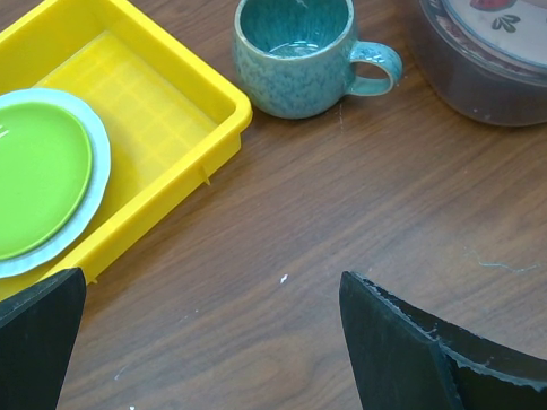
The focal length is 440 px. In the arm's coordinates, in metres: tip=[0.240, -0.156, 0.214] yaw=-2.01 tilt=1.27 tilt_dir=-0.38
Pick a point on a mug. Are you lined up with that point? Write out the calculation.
Mug: pixel (295, 44)
Where the gripper would land if it went straight down: (264, 352)
Error right in the picture: about 0.039 m
Error up in the picture: about 0.278 m
Picture right, in the arm's axes = (cos(yaw), sin(yaw)) = (cos(-2.01), sin(-2.01)) = (-0.425, -0.905)
Picture up, in the arm's axes = (-sin(yaw), cos(yaw)) = (0.905, -0.425)
Move = error right * picture right + error up * picture up = 0.039 * (-0.425, -0.905) + 0.278 * (0.905, -0.425) = (0.235, -0.153) m
Goal = tip + move = (0.240, -0.156) + (0.235, -0.153) = (0.475, -0.309) m
Distance to move = sqrt(0.235^2 + (-0.153)^2) = 0.280 m
Lined up (within 0.02 m)? 0.280 >= 0.02, so no
